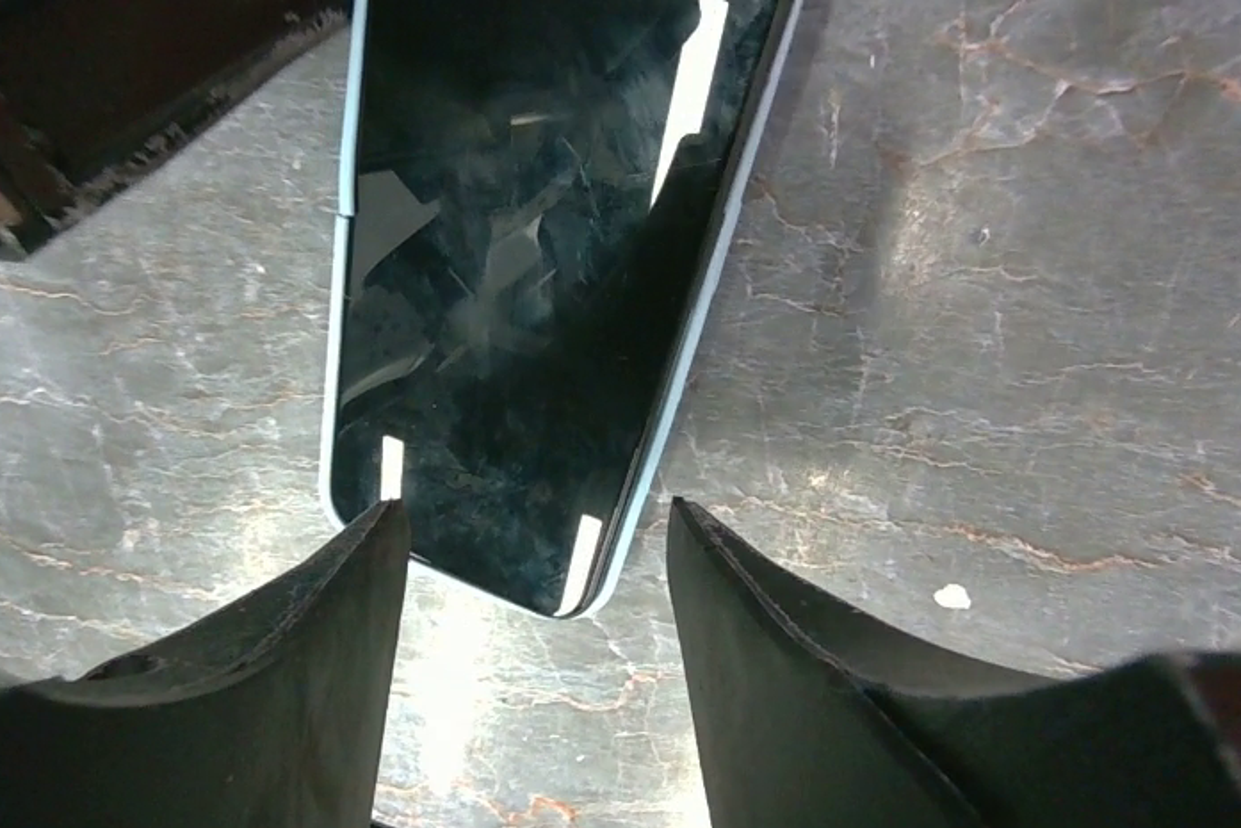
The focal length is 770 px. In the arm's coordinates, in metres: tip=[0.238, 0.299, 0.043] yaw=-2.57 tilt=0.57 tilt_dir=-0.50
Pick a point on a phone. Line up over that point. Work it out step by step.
Phone: pixel (558, 120)
Spot straight below the gripper: (571, 464)
Offset right in the image ≈ -0.002 m
Offset up in the image ≈ 0.071 m
Image right, in the arm's axes = (cos(yaw), sin(yaw)) = (cos(-2.57), sin(-2.57)) = (-0.841, -0.541)
Image up, in the arm's axes = (-sin(yaw), cos(yaw)) = (0.541, -0.841)
Move = offset right × image right + offset up × image up = -0.002 × (-0.841, -0.541) + 0.071 × (0.541, -0.841) = (0.040, -0.059) m
Target = tip + move = (0.238, 0.299) + (0.040, -0.059) = (0.278, 0.240) m
Distance to move = √(0.040² + (-0.059)²) = 0.071 m
Lined up already (within 0.02 m)? 0.071 ≥ 0.02, so no
